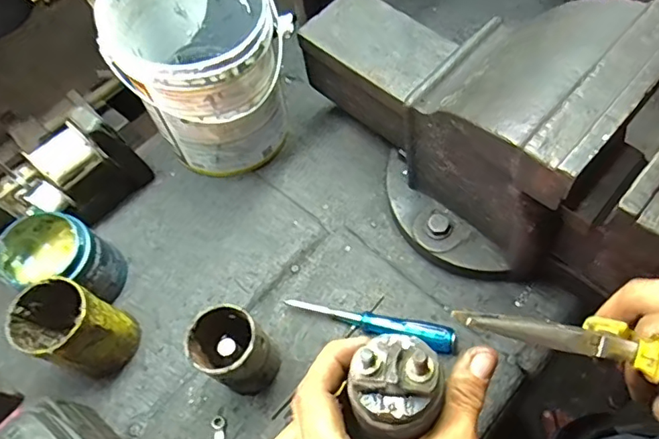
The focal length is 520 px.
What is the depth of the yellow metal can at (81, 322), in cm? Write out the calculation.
Opposite edges: (11, 304), (138, 348)
True span across the line of sight: about 14.1 cm
Apparent span = sqrt((138 - 11)^2 + (348 - 304)^2) = 134 px
Distance from the camera = focal length * true span / apparent span = 520 * 14.1 / 134 = 54.7 cm
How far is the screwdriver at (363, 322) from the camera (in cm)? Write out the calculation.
Opposite edges: (286, 300), (457, 347)
True span across the line of sight: about 20.0 cm
Apparent span = sqrt((457 - 286)^2 + (347 - 300)^2) = 177 px
Distance from the camera = focal length * true span / apparent span = 520 * 20.0 / 177 = 58.8 cm
